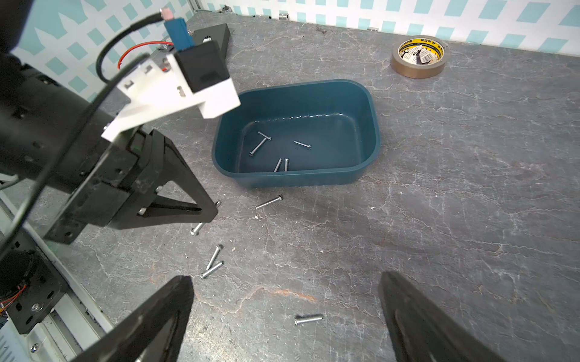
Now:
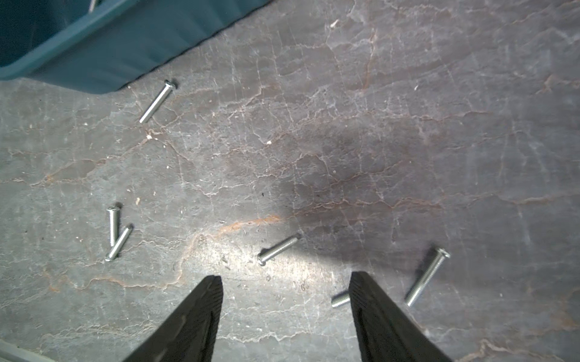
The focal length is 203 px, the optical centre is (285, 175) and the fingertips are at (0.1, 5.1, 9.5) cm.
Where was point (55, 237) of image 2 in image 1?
[172, 247]
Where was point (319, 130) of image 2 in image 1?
[351, 257]
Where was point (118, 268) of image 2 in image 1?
[201, 285]
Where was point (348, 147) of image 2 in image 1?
[365, 275]
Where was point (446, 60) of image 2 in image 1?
[427, 252]
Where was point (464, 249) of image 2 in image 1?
out of view
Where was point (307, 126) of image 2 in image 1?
[346, 252]
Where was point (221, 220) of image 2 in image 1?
[278, 284]
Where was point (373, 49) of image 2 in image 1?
[390, 228]
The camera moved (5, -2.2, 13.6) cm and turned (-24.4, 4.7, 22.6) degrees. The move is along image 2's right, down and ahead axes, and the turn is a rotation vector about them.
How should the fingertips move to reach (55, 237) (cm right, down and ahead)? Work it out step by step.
Match in image 1: (172, 247)
Lens distortion: small
Without the rotation = (172, 247) rotated by (24.4, -4.7, -22.6) degrees = (180, 199)
Shift in x = 180 − 55 = 125 px
Pixels from centre = 180 − 285 = -105 px
Depth = (focal length × move right − pixels from centre × move ahead) ÷ shift = (203 × 5 − (-105) × 13.6) ÷ 125 = (1015 − (-1428)) ÷ 125 = 2443 ÷ 125 = 19.5 cm
Right of the camera ≈ -22.2 cm
Down from the camera ≈ 5.6 cm
Offset = (right, down, depth) − fingertips = (-22.2, 5.6, 19.5) − (0.1, 5.1, 9.5) = (-22.3, 0.5, 10.0) cm
Would the fingertips close on that exact spot? no
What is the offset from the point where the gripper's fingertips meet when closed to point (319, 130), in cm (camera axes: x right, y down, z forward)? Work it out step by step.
Match in image 1: (351, 257)
Lens distortion: small
Without the rotation = (351, 257) rotated by (24.4, -4.7, -22.6) degrees = (339, 142)
Shift in x = 339 − 319 = 20 px
Pixels from centre = 339 − 285 = 54 px
Depth = (focal length × move right − pixels from centre × move ahead) ÷ shift = (203 × 5 − 54 × 13.6) ÷ 20 = (1015 − 734.4) ÷ 20 = 280.6 ÷ 20 = 14.0 cm
Right of the camera ≈ 2.3 cm
Down from the camera ≈ -2.9 cm
Offset = (right, down, depth) − fingertips = (2.3, -2.9, 14.0) − (0.1, 5.1, 9.5) = (2.2, -8.0, 4.5) cm
Would the fingertips close on that exact spot? no
